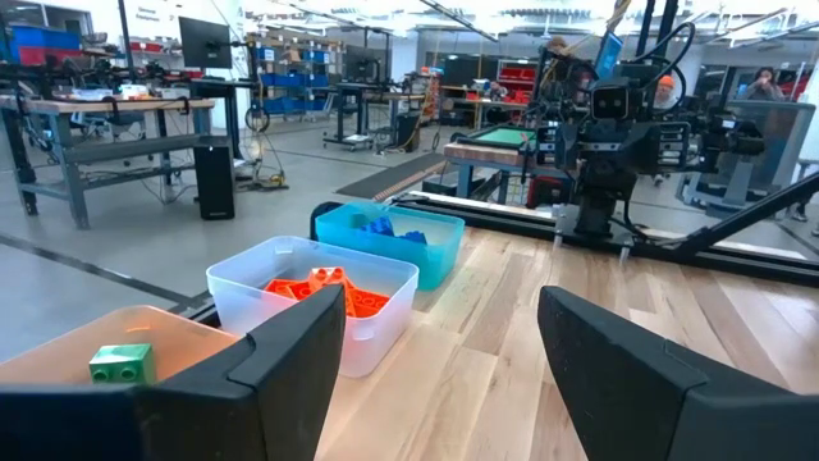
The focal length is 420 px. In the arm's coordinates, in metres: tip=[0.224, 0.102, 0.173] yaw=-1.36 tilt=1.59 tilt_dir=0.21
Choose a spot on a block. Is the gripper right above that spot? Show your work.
Block: pixel (120, 365)
Spot straight below the gripper: below the picture
Gap right in the picture ≈ -0.193 m
Gap up in the picture ≈ 0.125 m
Picture right, in the arm's axes = (cos(yaw), sin(yaw)) = (cos(-1.36), sin(-1.36)) = (0.209, -0.978)
Picture up, in the arm's axes = (-sin(yaw), cos(yaw)) = (0.978, 0.209)
Move = gap right × picture right + gap up × picture up = -0.193 × (0.209, -0.978) + 0.125 × (0.978, 0.209) = (0.082, 0.215) m
Goal = tip + move = (0.224, 0.102) + (0.082, 0.215) = (0.306, 0.317) m
Length of the move = √(0.082² + 0.215²) = 0.230 m
Lined up (within 0.02 m)? 0.230 ≥ 0.02, so no
